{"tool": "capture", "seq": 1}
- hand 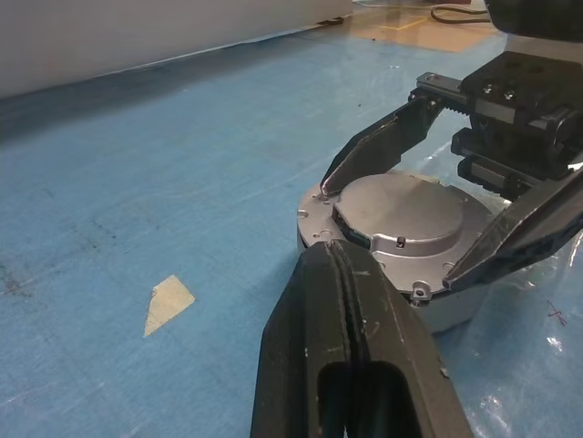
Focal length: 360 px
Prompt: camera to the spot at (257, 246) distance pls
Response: ~8.3 inches.

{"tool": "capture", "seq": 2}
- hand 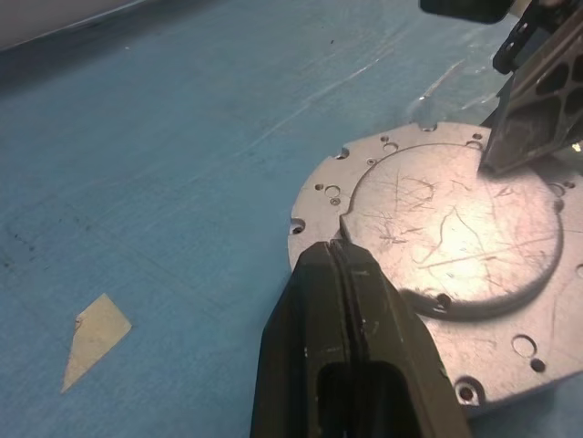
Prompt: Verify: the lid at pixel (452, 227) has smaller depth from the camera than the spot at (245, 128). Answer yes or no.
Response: Yes.

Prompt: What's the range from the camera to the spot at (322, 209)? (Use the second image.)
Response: ~4.8 inches.

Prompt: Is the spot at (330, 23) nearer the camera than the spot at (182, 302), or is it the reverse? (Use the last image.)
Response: The spot at (182, 302).

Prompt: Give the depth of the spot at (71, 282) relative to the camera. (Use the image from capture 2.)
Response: ~6.3 inches.

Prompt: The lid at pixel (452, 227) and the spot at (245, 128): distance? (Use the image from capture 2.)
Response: ~6.5 inches.

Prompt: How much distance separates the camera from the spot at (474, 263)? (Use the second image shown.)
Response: ~3.9 inches.

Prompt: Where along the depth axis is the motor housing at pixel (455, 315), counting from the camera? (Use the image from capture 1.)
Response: ~5.7 inches.

